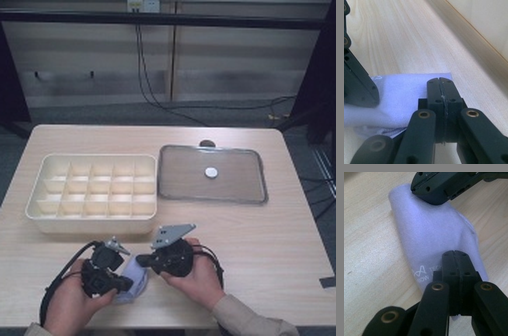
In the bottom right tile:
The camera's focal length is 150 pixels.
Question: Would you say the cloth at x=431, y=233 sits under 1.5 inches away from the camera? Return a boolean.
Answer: False

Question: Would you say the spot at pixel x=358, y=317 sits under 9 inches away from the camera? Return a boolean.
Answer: True

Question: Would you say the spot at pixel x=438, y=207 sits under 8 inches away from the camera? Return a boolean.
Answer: True

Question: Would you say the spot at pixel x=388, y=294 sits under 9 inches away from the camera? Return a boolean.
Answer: True

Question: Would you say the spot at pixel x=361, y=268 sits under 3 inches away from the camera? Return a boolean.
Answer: False

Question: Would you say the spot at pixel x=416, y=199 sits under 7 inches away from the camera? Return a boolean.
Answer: True

